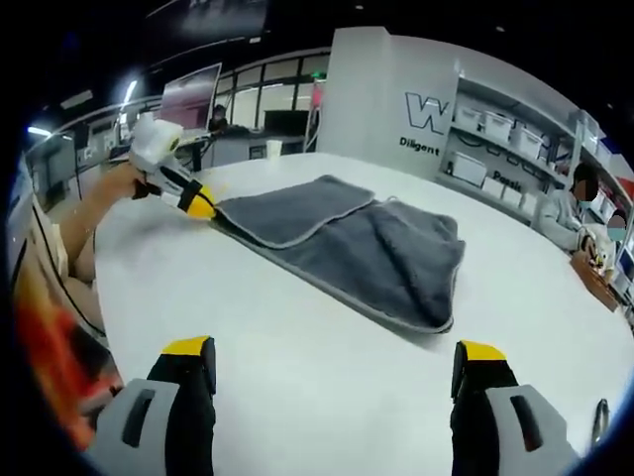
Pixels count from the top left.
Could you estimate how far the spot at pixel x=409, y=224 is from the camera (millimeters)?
350
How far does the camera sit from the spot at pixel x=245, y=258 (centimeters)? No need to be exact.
25
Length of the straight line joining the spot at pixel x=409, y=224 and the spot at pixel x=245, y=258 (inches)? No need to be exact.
11
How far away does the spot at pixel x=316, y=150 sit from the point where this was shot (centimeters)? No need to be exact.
276
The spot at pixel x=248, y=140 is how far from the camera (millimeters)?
1948
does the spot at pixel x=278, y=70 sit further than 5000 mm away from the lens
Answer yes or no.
No.
